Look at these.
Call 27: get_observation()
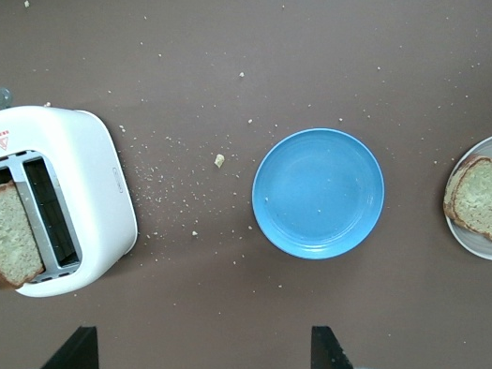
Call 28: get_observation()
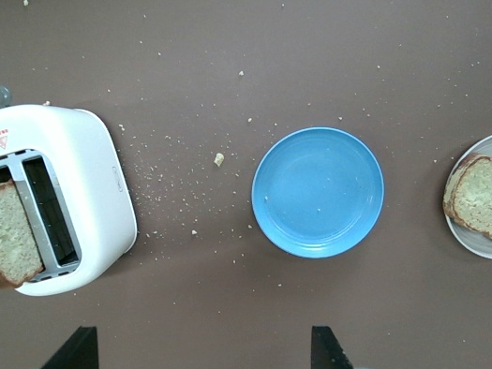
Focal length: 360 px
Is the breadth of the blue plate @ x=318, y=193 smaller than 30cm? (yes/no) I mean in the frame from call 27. Yes
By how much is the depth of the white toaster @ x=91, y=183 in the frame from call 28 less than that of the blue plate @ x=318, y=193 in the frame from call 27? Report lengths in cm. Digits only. 12.6
